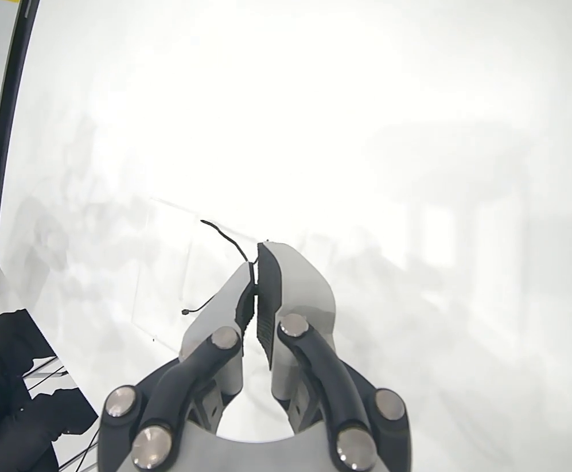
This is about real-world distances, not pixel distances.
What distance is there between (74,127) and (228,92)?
8.04 inches

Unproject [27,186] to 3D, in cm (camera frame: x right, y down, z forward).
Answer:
(-34.2, -6.5, 32.8)

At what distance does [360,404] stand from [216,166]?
0.583 ft

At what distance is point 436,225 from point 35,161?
0.439 metres

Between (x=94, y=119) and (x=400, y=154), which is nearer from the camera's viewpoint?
(x=400, y=154)

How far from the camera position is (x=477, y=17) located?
0.134 meters

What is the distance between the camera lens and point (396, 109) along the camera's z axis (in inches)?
5.98

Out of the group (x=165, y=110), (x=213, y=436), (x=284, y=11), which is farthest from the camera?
(x=165, y=110)

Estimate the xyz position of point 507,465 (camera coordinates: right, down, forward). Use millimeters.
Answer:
(114, 118, 134)

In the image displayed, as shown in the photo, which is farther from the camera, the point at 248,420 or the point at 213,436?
the point at 248,420

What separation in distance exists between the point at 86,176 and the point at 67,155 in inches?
1.83

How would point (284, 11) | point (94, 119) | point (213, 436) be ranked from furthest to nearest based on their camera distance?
point (94, 119), point (284, 11), point (213, 436)

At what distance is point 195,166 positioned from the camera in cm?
20.9

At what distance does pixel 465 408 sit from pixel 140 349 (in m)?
0.255

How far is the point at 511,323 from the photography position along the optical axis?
13.4cm

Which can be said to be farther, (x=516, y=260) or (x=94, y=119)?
(x=94, y=119)

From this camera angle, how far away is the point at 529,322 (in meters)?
0.131

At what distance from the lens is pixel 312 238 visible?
174mm

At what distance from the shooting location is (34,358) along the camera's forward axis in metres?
0.704

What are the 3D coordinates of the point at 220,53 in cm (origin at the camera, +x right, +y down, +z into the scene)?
(-4.8, -13.2, 19.6)

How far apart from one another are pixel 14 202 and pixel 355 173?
1.523 ft

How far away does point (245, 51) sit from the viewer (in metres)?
0.187

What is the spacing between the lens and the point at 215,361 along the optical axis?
0.243 feet
